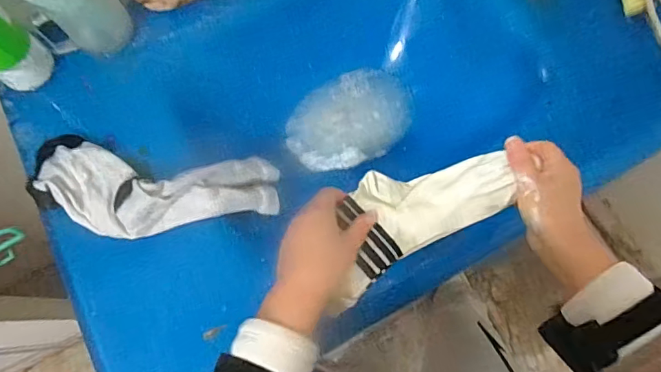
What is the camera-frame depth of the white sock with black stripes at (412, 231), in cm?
48.6
